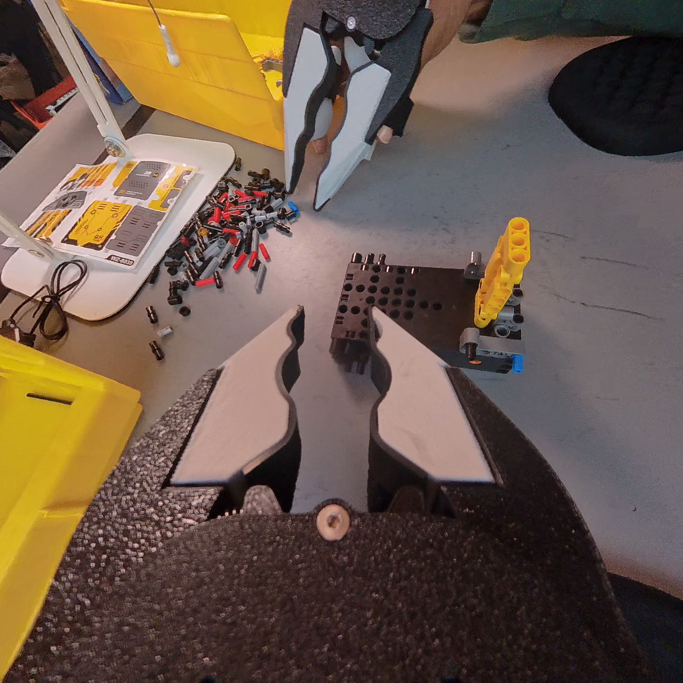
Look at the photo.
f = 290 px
Q1. Please determine how far apart the sticker sheet seen at column 107, row 210 and the yellow beam seen at column 504, row 269 are.
1: 1092 millimetres
2: 351 millimetres
3: 1927 millimetres
4: 619 millimetres
A1. 2

Q2. Looking at this photo, what's the depth of the yellow beam seen at column 504, row 269?
1: 117 millimetres
2: 60 millimetres
3: 31 millimetres
4: 16 millimetres
A2. 1

Q3. Depth reading at the surface at column 589, row 89?
1: 149 millimetres
2: 231 millimetres
A3. 2

Q4. What's the z-distance of the black perforated plate seen at column 413, row 295 from the camera?
1: 814 millimetres
2: 375 millimetres
3: 173 millimetres
A4. 3

Q5. When you look at this photo, can you tell me which of the two, the surface at column 6, row 194 or the sticker sheet seen at column 107, row 210, is positioned farther away from the camera that took it?
1: the surface at column 6, row 194
2: the sticker sheet seen at column 107, row 210
A5. 1

Q6. Judging from the image, how far is the surface at column 182, row 363 from the surface at column 589, row 89?
1: 240 millimetres
2: 149 millimetres
3: 622 millimetres
4: 387 millimetres
A6. 4

Q7. Range to the surface at column 254, row 188?
1: 135 millimetres
2: 273 millimetres
3: 548 millimetres
A7. 2

Q8. how much further back is the surface at column 182, row 363 compared to the surface at column 454, row 399
1: 204 millimetres
2: 128 millimetres
A8. 2

